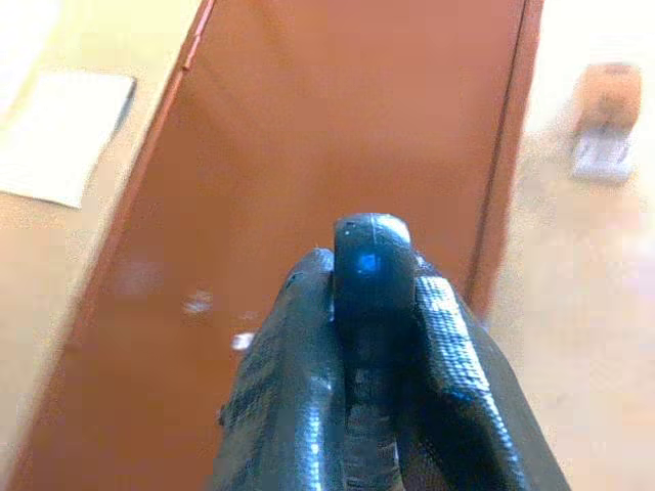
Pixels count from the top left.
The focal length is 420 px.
How far from the camera would you say the spot at x=403, y=254 is (cm)? Answer in JSON. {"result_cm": 6.8}
distance camera the spot at x=105, y=159
Report lengths in cm. Answer in JSON. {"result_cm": 102.3}
Can you see whether the spot at x=494, y=221 or the spot at x=452, y=327 is farther from the camera? Answer in JSON. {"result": "spot at x=494, y=221"}
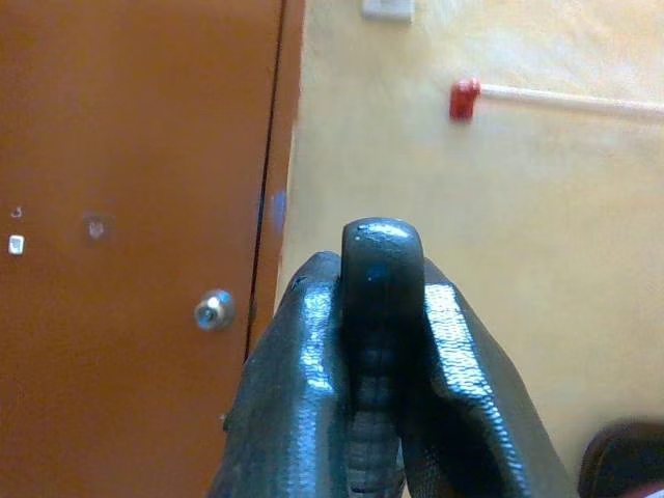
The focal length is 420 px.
How far from the camera would you say the spot at x=555, y=176 is (cm)? Answer in JSON. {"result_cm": 62.8}
distance camera the spot at x=303, y=357
Report lengths in cm. Answer in JSON. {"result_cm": 5.9}
Can you see whether the spot at x=419, y=266 or the spot at x=310, y=142 is farther from the camera? Answer in JSON. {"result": "spot at x=310, y=142"}
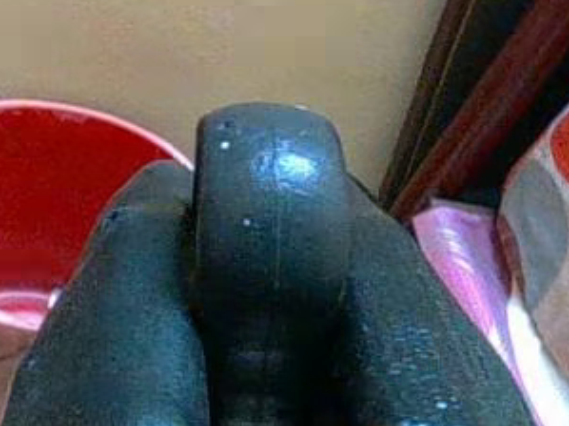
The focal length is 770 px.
How far from the camera would you say the spot at x=345, y=29 is (cm)? Answer in JSON. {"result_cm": 73.7}
distance camera the spot at x=160, y=271
Report lengths in cm. Answer in JSON. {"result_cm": 6.7}
Can you see whether the spot at x=290, y=305 or the spot at x=497, y=168 is farther from the camera? Answer in JSON. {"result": "spot at x=497, y=168"}
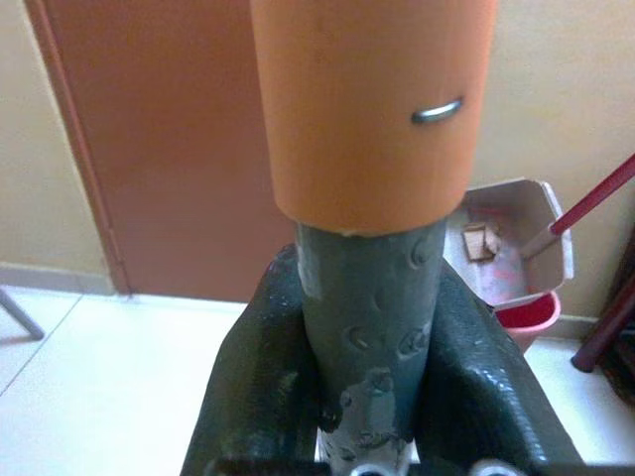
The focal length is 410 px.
How far from the camera would you say the spot at x=126, y=286 is (cm)? Answer in JSON. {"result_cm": 113.4}
distance camera the spot at x=160, y=306
Report lengths in cm. Answer in JSON. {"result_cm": 104.3}
Can you see whether the spot at x=446, y=325 or the spot at x=600, y=264 is farther from the camera? Answer in JSON. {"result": "spot at x=600, y=264"}
